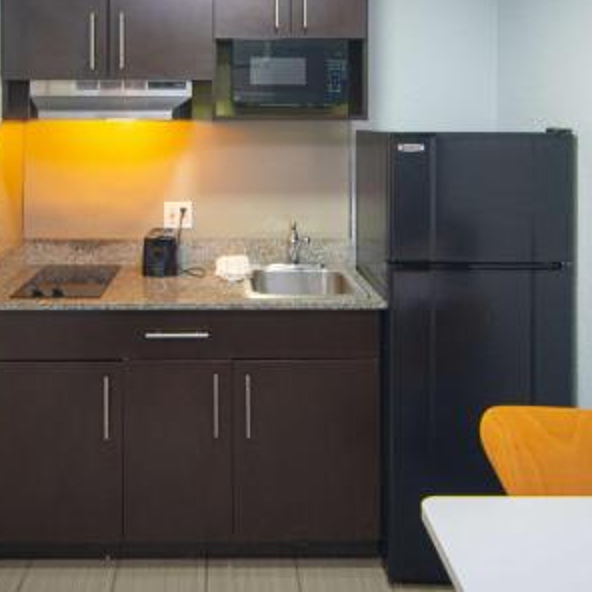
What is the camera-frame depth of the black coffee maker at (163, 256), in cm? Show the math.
Edges: (161, 228), (161, 277)
Actual size across the view ≈ 18.2 cm
Size in pixels = 277 - 228 = 49 px
Focal length ≈ 890 px
Distance = focal length * actual size / size in pixels = 890 * 18.2 / 49 = 330.6 cm
